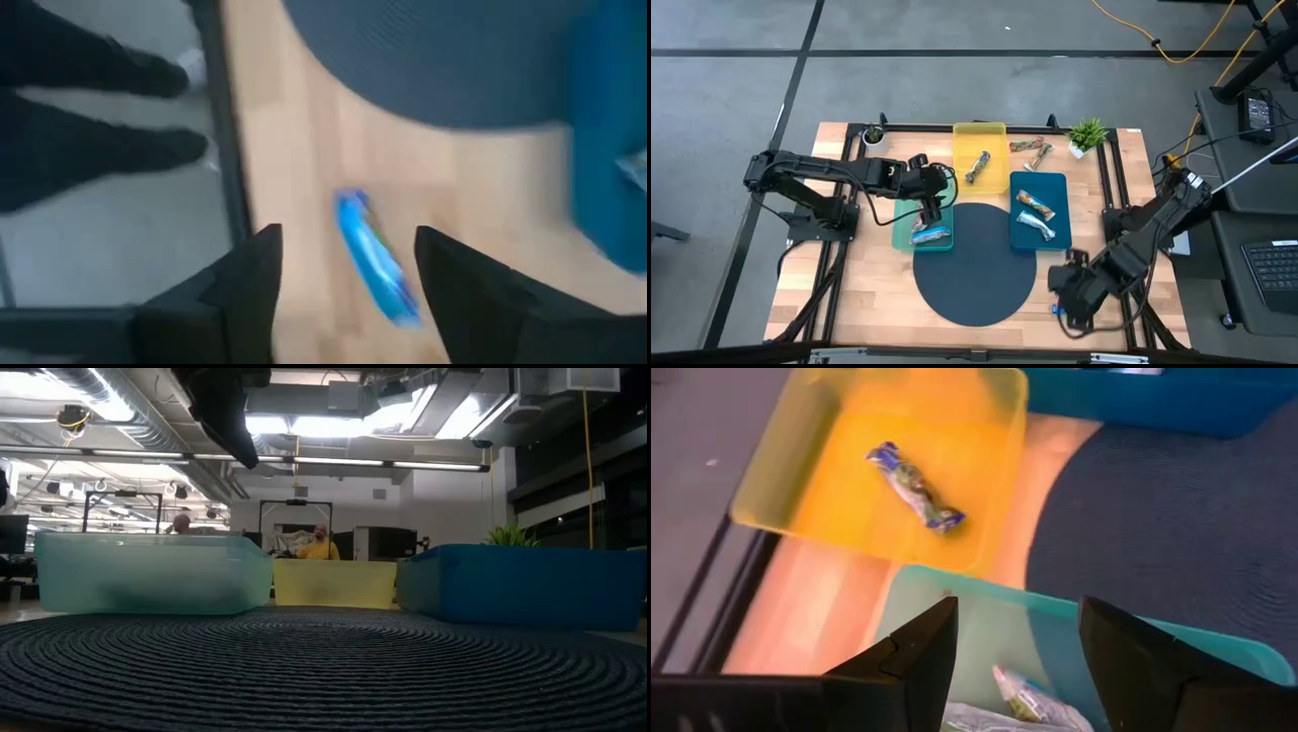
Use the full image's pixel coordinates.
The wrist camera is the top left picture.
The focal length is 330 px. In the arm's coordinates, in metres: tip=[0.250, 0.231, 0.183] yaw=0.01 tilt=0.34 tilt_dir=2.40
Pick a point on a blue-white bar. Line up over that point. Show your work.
Blue-white bar: at (376, 257)
Going straight down, the gripper lands at: (388, 173)
Offset right in the image ~ -0.006 m
Offset up in the image ~ -0.069 m
Image right, in the arm's axes = (cos(yaw), sin(yaw)) = (cos(0.01), sin(0.01)) = (1.000, 0.010)
Image up, in the arm's axes = (-sin(yaw), cos(yaw)) = (-0.010, 1.000)
Move = offset right * image right + offset up * image up = -0.006 * (1.000, 0.010) + (-0.069) * (-0.010, 1.000) = (-0.005, -0.069) m
Target = tip + move = (0.250, 0.231) + (-0.005, -0.069) = (0.245, 0.162) m
Distance to move = sqrt((-0.005)**2 + (-0.069)**2) = 0.069 m
Lined up to begin with (within 0.02 m)? 0.069 >= 0.02, so no
